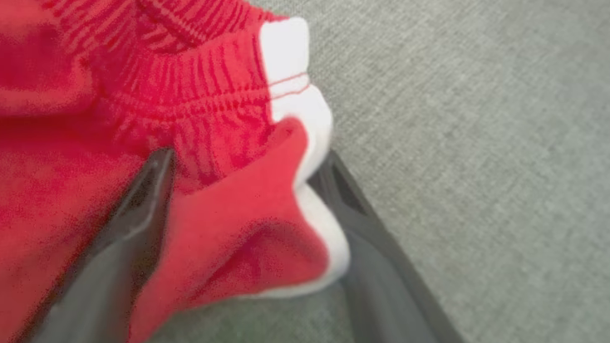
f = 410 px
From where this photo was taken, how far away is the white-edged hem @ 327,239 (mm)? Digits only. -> 80
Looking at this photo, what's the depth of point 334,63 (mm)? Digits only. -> 119
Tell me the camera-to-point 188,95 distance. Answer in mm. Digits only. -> 101
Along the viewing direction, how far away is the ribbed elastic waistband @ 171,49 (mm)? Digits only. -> 108
